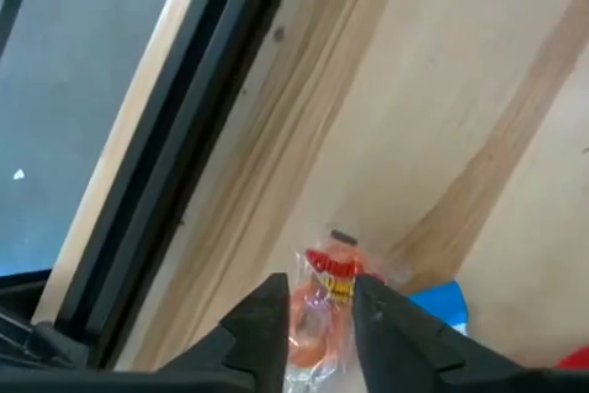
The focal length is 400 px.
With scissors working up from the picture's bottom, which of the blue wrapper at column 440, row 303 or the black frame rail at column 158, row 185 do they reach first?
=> The blue wrapper
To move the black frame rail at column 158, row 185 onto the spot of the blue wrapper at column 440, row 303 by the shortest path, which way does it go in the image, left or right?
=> Right
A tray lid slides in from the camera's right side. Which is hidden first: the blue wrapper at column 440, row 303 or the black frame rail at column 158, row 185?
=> The blue wrapper
